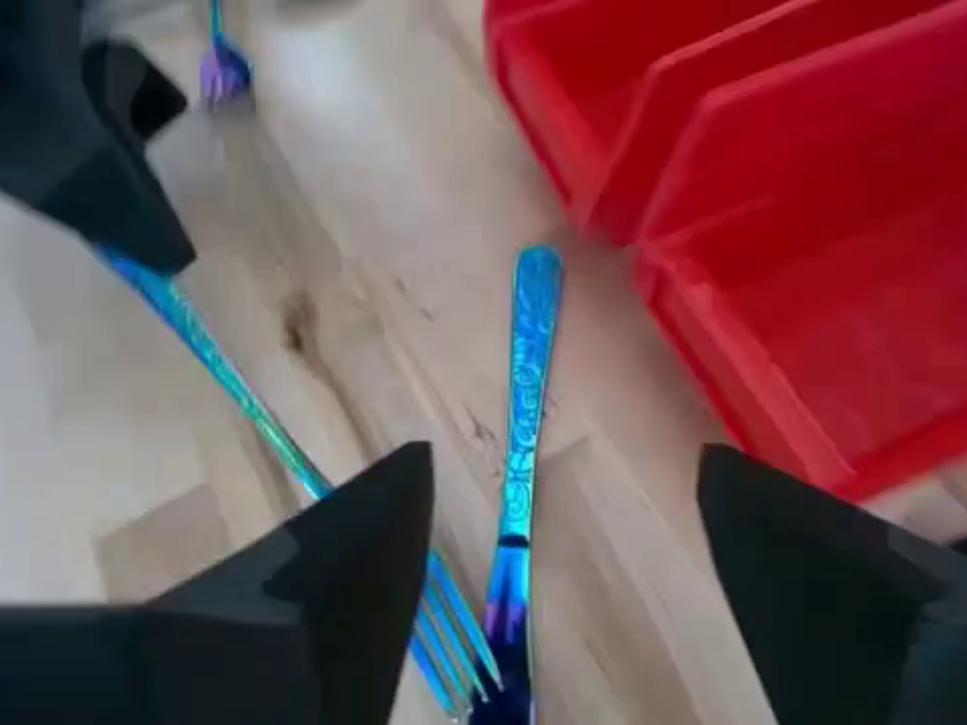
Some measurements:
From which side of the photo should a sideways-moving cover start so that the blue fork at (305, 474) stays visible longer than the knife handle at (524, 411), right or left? right
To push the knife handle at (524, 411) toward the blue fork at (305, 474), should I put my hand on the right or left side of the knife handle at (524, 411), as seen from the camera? right
